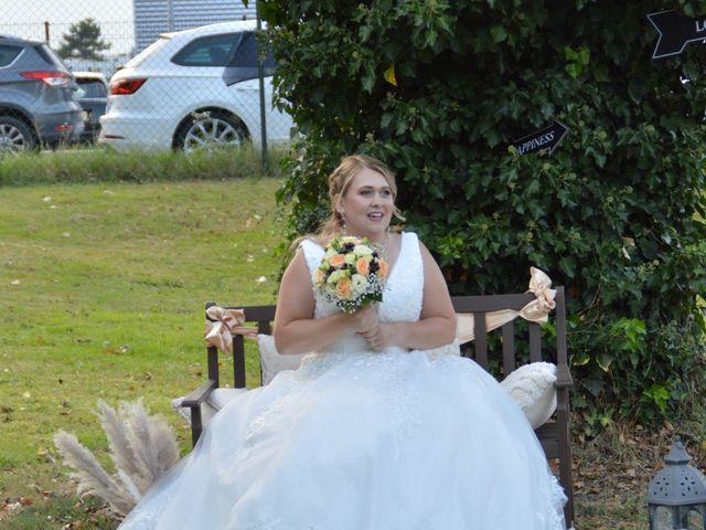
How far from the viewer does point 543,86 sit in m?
8.68

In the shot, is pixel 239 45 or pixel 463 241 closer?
pixel 463 241

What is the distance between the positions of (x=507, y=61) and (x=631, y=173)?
0.79 metres

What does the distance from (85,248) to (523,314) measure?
7552 millimetres

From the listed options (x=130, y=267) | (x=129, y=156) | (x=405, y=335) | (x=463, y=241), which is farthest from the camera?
(x=129, y=156)

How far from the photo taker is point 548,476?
6.92 meters

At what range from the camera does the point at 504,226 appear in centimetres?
887

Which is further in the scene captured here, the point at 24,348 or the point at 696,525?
the point at 24,348

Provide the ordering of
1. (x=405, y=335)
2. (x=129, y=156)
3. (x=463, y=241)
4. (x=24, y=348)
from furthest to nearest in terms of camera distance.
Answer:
(x=129, y=156) > (x=24, y=348) > (x=463, y=241) > (x=405, y=335)

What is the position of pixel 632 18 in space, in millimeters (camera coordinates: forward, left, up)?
(8681, -1231, 1085)

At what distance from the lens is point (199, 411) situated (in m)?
7.49

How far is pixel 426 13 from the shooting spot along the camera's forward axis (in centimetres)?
810

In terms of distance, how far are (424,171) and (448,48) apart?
1.94 ft

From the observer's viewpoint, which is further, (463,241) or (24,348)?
(24,348)

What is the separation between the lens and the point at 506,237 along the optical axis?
28.9 ft

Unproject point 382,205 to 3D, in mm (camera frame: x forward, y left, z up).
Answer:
(7523, -112, 225)

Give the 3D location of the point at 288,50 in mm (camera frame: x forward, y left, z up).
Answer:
(8944, 293, 973)

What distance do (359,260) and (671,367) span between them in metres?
2.82

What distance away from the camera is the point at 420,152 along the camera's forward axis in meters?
8.85

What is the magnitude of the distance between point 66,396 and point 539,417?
3756 mm

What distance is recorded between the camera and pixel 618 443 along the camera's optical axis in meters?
9.03

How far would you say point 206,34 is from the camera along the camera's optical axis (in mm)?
19452

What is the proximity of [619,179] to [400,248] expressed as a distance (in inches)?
72.4
